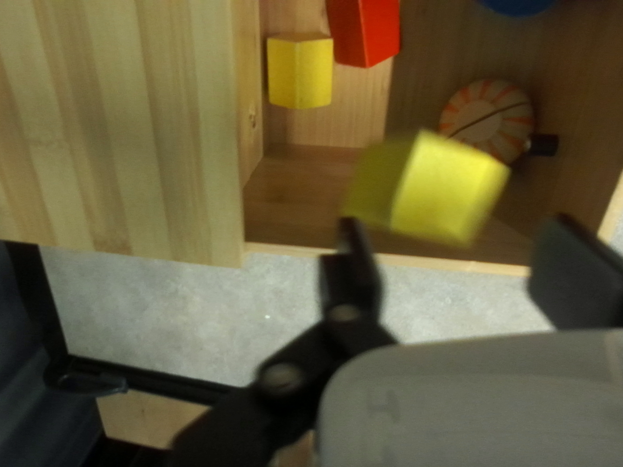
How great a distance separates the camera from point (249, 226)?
0.795 ft

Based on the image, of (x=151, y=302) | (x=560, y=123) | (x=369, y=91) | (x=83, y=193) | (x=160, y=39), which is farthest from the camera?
(x=151, y=302)

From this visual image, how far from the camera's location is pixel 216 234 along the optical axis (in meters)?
0.226

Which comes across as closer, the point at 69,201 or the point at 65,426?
the point at 69,201

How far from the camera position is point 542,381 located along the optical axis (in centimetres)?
7.6

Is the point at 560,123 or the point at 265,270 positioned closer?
the point at 560,123

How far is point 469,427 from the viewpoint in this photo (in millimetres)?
69

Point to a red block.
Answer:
(365,33)

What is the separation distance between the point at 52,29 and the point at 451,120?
0.753 ft

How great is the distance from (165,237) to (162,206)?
1.8 centimetres

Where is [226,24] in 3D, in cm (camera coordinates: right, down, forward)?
(-3.2, -7.9, 17.5)

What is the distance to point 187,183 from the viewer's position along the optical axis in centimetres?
21.3

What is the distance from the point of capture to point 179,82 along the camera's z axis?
189 millimetres

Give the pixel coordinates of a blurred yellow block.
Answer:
(447, 190)

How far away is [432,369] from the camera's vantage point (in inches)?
3.07

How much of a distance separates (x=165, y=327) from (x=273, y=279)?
0.487 ft

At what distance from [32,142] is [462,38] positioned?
0.257 metres

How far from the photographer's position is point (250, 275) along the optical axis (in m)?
0.436

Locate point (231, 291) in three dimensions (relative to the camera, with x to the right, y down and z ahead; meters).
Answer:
(-0.079, 0.056, 0.451)
